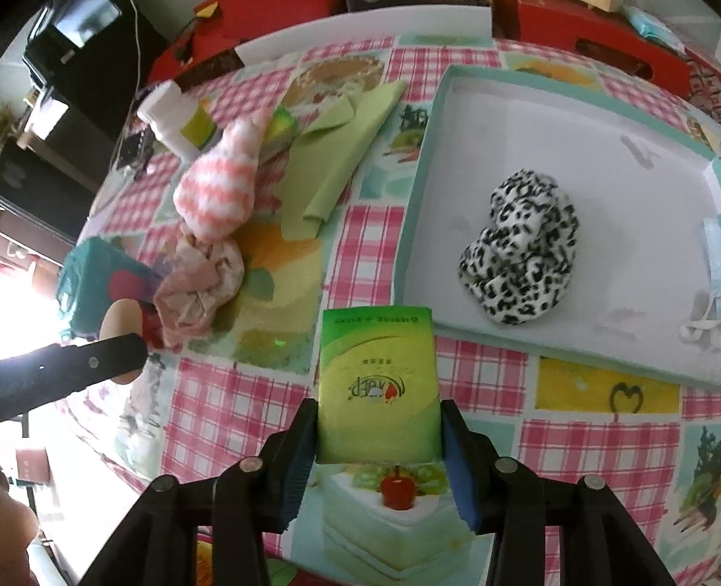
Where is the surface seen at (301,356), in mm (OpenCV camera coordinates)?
(-36, 38, 182)

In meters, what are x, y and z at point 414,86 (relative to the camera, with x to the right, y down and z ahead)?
(0.048, -0.201, 0.245)

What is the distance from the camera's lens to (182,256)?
0.635 ft

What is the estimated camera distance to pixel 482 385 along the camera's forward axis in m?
0.149

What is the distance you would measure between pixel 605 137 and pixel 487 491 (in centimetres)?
28.3

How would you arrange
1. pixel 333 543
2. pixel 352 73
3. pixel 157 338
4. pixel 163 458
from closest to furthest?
pixel 333 543 → pixel 163 458 → pixel 157 338 → pixel 352 73

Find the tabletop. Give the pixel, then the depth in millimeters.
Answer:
(475, 383), 150 millimeters

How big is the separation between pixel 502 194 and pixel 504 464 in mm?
135

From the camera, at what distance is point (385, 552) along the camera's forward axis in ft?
0.407

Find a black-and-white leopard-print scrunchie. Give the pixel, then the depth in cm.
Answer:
(522, 258), 13.4 cm

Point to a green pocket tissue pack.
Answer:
[380,388]

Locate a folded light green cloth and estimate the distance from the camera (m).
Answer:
(339, 158), 0.211 m

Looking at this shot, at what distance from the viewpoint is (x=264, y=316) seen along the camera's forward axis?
199 millimetres

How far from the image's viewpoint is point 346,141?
9.17 inches

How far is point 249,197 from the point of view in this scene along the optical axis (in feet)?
0.624

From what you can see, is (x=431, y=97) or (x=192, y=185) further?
(x=431, y=97)

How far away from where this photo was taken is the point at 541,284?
13.1 centimetres

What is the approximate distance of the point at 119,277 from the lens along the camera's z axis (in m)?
0.201

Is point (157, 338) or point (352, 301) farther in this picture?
point (157, 338)

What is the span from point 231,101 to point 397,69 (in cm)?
21.9

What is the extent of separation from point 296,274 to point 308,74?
0.273 meters
